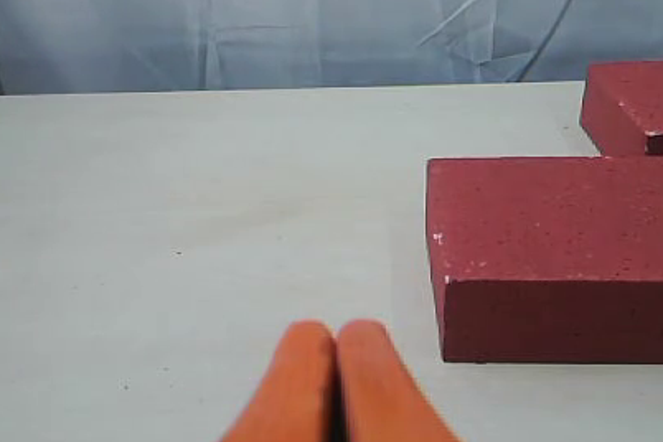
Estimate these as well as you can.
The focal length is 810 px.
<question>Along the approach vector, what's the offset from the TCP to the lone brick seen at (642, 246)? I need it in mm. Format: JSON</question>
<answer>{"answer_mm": 251}</answer>
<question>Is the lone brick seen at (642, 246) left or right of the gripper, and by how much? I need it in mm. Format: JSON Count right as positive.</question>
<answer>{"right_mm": 149}</answer>
